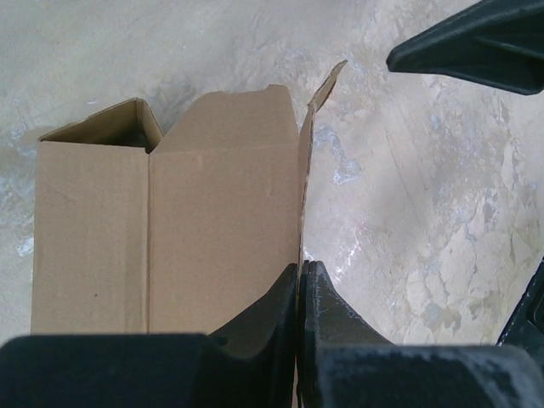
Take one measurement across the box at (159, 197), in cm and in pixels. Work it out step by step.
True size: about 13.6 cm
Edge pixels: (36, 197), (303, 197)
Size in the image = 303 - 36 = 267 px
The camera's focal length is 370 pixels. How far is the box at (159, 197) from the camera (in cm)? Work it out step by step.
Depth = focal length * true size / size in the image = 370 * 13.6 / 267 = 18.8 cm
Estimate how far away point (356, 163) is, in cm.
34.2
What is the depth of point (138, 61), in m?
0.28
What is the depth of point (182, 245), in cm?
19.0
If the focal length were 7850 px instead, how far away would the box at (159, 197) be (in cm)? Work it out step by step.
Depth = focal length * true size / size in the image = 7850 * 13.6 / 267 = 399.9 cm
